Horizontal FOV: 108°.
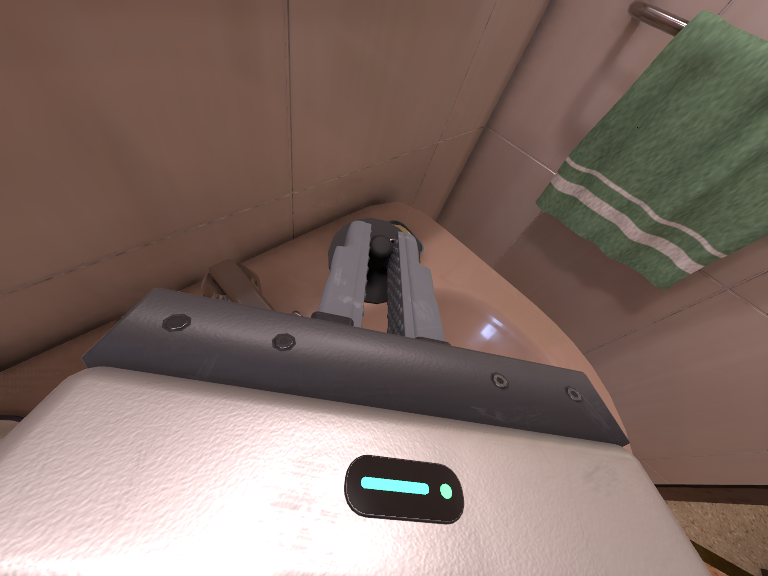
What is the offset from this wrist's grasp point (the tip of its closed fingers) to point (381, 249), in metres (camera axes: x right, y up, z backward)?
(0.001, -0.005, 0.009)

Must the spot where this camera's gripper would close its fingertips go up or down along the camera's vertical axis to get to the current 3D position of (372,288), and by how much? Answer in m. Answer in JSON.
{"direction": "down", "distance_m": 0.024}

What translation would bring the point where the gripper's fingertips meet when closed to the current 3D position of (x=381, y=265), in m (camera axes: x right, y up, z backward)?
(0.001, -0.012, -0.002)

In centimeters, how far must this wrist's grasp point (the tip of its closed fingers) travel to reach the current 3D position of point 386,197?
40.2

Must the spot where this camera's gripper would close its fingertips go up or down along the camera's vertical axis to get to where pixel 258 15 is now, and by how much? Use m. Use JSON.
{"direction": "up", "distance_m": 0.173}

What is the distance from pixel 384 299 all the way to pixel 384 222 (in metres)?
0.048

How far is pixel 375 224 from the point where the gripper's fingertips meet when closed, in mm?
20

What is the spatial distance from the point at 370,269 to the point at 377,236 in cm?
2.1

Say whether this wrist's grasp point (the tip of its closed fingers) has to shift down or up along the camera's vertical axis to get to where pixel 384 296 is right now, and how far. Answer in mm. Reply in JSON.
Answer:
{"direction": "down", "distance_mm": 29}

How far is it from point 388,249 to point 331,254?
3.3 cm

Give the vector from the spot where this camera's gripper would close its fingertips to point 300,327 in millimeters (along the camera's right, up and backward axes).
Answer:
(-17, -33, 88)

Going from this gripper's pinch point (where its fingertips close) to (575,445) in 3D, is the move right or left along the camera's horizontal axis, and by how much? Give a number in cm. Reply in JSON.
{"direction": "right", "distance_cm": 4.2}

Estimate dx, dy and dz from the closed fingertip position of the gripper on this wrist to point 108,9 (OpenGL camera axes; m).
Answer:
(-0.150, 0.130, -0.004)

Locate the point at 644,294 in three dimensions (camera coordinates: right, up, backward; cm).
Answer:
(52.5, -1.3, -56.4)

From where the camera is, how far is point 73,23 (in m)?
0.149

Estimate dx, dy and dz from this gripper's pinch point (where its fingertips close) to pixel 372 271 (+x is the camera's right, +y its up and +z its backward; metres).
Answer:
(-0.004, -0.015, -0.006)

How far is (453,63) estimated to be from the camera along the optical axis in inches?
15.45

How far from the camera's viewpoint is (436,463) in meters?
0.047

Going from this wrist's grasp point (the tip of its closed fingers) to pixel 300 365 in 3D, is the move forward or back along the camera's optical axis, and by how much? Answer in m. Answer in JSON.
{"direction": "back", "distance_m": 0.095}

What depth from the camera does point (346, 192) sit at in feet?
1.398
